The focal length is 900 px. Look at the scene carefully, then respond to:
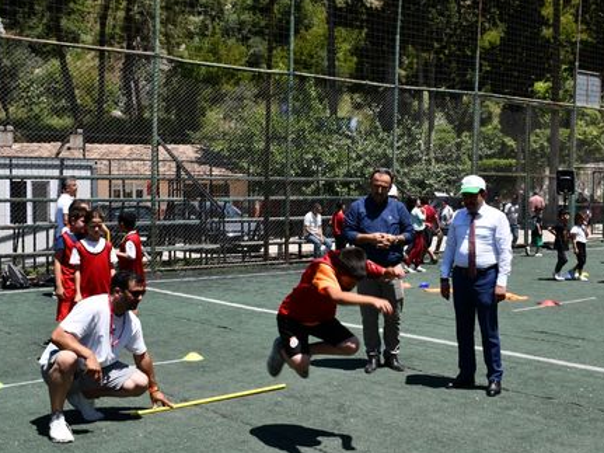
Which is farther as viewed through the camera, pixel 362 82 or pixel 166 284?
pixel 362 82

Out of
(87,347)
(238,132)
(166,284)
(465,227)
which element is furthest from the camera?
(238,132)

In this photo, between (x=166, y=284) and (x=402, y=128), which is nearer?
(x=166, y=284)

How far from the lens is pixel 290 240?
2190 cm

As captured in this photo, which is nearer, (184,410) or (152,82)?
(184,410)

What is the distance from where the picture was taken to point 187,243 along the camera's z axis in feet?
67.3

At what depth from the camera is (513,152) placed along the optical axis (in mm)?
32781

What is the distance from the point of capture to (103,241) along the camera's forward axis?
9.70 metres

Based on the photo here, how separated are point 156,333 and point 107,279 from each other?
99.1 inches

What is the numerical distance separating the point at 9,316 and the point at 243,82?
43.4ft

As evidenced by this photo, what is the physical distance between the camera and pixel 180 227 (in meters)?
20.3

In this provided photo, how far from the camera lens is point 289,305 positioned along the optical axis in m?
6.91

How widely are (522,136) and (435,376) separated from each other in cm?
2029

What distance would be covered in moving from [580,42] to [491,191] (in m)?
5.99

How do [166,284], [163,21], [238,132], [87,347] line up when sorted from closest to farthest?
[87,347], [166,284], [163,21], [238,132]

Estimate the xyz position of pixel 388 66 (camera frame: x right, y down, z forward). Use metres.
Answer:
(2.29, -4.22, 23.76)

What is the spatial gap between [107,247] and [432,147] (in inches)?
770

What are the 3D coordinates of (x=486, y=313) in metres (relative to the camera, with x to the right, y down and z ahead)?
(1.75, 0.82, 8.48)

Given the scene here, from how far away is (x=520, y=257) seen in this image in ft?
81.8

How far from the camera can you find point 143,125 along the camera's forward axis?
25.5 m

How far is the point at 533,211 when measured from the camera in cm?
2864

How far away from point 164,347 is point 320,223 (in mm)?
10497

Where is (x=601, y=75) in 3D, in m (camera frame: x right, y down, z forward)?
(9.91, -5.00, 29.44)
